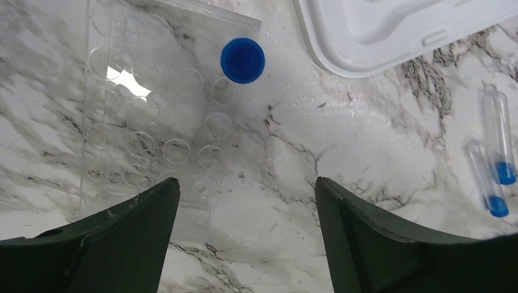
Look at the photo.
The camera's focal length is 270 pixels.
distance left right from fingers to the rack seen at (146, 122)?
left: 65 mm

If the gripper moves 20 mm in the direction it points, is it still short of the rack seen at (146, 122), or not?
yep

